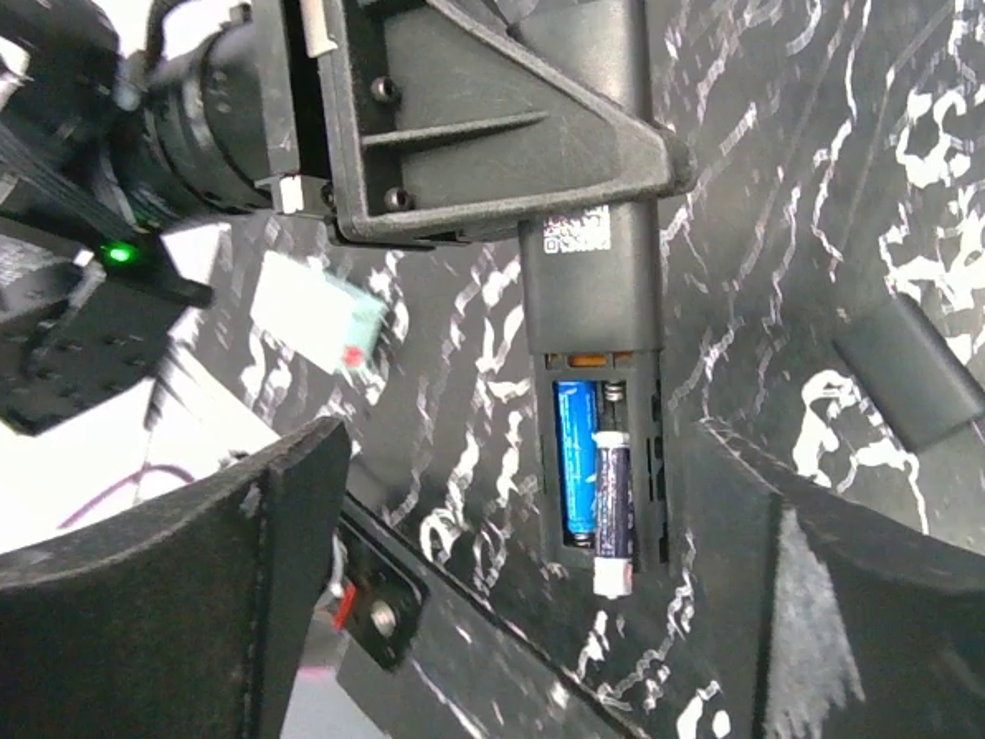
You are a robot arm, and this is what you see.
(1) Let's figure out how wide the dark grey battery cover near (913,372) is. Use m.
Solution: Roughly 0.039 m.
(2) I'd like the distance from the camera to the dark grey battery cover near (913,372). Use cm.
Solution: Around 31.1 cm.
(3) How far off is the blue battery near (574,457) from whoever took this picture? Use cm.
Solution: Maybe 19.4 cm.
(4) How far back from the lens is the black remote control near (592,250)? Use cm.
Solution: The camera is 18.7 cm from the black remote control near (592,250).
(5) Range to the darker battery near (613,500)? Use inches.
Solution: Its depth is about 7.4 in.
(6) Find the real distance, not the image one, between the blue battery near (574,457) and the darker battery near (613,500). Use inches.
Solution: Straight line: 0.6 in.
